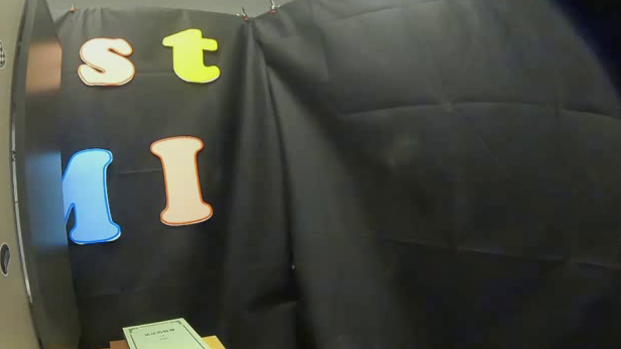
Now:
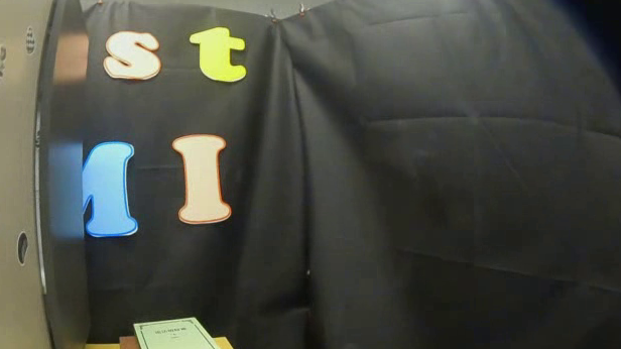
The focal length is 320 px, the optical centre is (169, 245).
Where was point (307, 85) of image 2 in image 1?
[281, 81]
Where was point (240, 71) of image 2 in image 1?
[214, 71]
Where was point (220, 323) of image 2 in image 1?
[209, 322]
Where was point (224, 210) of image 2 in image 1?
[205, 210]
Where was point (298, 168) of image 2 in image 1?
[277, 165]
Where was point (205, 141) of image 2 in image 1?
[182, 143]
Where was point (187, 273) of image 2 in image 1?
[172, 275]
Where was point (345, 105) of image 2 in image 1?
[319, 99]
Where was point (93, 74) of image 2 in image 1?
[67, 82]
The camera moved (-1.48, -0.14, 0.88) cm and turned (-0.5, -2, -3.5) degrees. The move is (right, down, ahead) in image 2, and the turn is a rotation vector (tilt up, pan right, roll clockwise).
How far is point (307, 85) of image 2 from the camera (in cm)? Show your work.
Same point in image 1: (281, 81)
Lens distortion: too large to triangulate
Depth ≈ 86.5 cm
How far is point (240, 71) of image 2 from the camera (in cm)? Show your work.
Same point in image 1: (214, 71)
Lens distortion: too large to triangulate
Depth ≈ 93.1 cm
